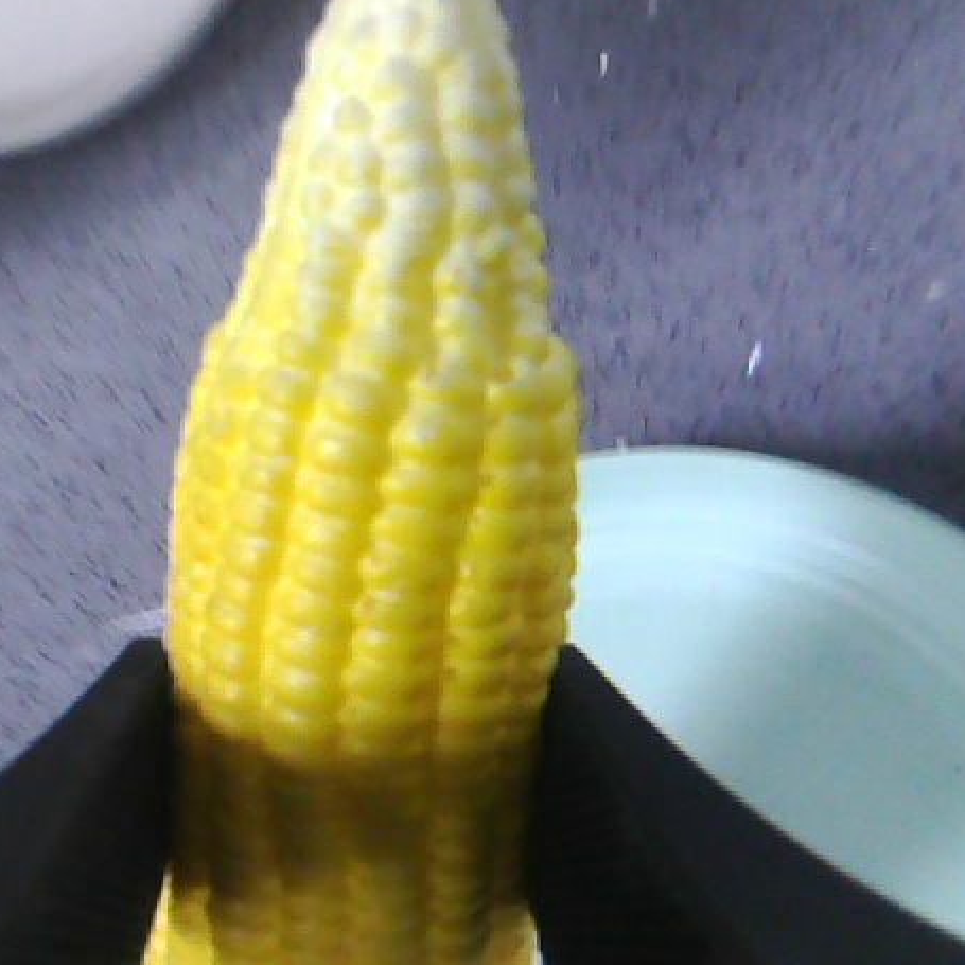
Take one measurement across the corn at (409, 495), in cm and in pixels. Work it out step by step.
True size ≈ 3.8 cm
Edges: (177, 481), (572, 505)
Size in pixels = √((572 − 177)² + (505 − 481)²) = 396 px
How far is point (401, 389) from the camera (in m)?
0.089
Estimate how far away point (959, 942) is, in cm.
6.7
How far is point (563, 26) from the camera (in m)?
0.306
